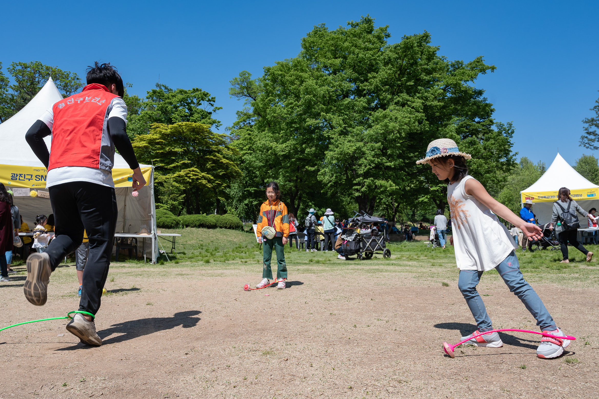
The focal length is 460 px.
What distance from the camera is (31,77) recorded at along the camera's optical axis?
44728 millimetres

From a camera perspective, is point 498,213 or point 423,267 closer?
point 498,213

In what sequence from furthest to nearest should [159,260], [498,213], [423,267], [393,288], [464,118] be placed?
[464,118], [159,260], [423,267], [393,288], [498,213]

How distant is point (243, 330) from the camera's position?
431 centimetres

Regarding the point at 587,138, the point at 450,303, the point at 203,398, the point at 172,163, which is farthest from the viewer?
the point at 587,138

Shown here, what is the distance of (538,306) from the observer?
3522 millimetres

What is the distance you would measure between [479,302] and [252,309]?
2.70 m

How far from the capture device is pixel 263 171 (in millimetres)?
34547

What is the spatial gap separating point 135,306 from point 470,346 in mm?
4030

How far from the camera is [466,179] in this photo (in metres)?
3.77

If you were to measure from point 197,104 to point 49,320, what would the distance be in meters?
43.7

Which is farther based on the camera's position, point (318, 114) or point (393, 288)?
point (318, 114)

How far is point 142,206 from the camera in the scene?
15595 millimetres

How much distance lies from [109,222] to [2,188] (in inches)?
256

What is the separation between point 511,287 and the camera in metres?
3.58

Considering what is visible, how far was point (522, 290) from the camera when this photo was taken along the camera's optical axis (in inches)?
139

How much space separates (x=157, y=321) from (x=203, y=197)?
40.1 meters

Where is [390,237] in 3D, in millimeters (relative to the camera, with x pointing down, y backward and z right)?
(2878, -35686, 6958)

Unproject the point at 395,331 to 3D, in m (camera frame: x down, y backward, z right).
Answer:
(1.20, -4.23, 0.87)

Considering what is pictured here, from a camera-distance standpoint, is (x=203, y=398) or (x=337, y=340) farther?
(x=337, y=340)

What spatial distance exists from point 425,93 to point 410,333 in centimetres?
2671

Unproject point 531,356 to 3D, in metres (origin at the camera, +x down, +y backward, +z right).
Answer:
(1.14, -3.41, 1.68)

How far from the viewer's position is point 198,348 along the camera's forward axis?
3665 mm
